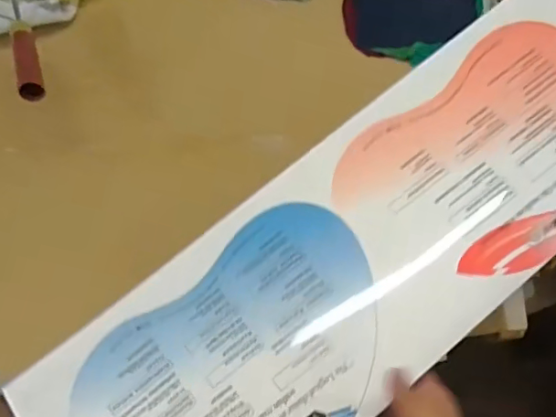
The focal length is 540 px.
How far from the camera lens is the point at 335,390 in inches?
17.88

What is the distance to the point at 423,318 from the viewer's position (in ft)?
1.529

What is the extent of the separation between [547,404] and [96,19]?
1165 mm

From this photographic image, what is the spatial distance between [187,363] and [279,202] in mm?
174

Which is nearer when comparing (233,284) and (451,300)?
(451,300)

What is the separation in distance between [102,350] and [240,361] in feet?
0.450

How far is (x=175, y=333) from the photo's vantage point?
519 millimetres

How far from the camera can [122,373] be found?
519 mm

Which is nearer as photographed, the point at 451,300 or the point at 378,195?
the point at 451,300

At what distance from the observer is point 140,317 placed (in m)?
0.538

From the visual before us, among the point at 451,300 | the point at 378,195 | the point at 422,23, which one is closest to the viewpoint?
the point at 451,300

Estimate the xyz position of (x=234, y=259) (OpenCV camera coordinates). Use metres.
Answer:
(-0.038, 0.051, 0.530)

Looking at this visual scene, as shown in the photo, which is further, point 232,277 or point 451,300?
point 232,277

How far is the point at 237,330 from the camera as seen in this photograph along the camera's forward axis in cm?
49.7

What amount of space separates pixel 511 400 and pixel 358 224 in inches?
37.47

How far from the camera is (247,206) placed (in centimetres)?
55.0

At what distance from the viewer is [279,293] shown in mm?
502

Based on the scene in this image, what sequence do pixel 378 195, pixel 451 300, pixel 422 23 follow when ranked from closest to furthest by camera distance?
pixel 451 300 → pixel 378 195 → pixel 422 23

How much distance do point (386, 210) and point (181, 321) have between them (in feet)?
0.721

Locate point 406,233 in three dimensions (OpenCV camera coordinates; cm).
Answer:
(12.2, 2.5, 49.6)

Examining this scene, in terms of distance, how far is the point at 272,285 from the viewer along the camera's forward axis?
1.663 feet

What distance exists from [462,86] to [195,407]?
401mm

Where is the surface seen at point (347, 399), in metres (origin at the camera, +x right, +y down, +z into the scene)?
(0.061, 0.166, 0.450)
